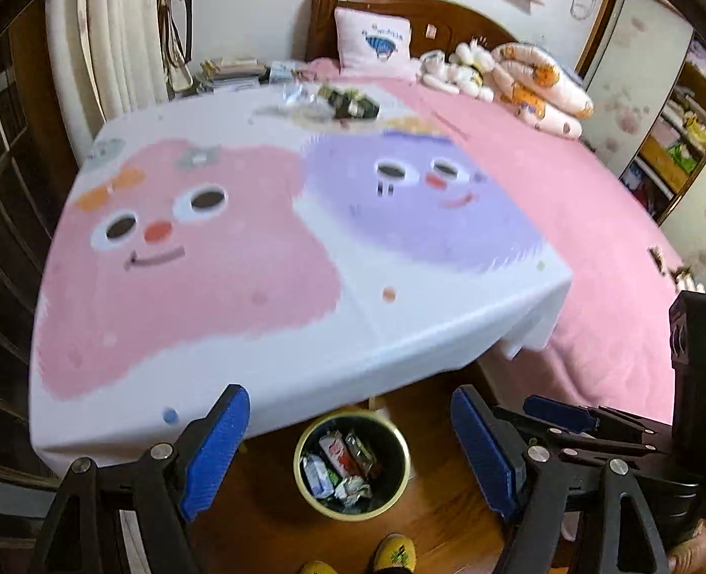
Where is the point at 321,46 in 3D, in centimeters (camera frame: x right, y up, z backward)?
(-13.9, 112.4, -111.6)

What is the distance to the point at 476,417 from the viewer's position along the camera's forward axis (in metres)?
0.089

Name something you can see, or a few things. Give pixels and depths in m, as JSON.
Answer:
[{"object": "pink cover", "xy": [575, 210], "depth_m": 0.803}, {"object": "round trash bin", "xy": [352, 467], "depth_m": 0.645}, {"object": "table", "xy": [268, 331], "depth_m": 0.242}]

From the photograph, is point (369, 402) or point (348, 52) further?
point (348, 52)

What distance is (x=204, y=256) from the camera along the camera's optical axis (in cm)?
27.4

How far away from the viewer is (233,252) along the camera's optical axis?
11.08 inches

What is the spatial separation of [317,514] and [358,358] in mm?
677

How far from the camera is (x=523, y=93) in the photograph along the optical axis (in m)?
1.283

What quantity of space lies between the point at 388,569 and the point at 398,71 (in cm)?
176.2

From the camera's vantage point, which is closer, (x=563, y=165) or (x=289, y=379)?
(x=289, y=379)

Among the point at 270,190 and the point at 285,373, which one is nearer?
the point at 285,373

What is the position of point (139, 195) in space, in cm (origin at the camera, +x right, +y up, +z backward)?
(-26.6, 12.0, -31.1)

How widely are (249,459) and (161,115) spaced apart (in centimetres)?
84.0

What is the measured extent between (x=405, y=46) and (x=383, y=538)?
6.093 feet

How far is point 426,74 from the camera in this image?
124.6 centimetres

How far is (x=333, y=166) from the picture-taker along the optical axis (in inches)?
15.47

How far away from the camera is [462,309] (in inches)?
11.39

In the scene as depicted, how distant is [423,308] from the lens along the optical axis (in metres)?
0.281
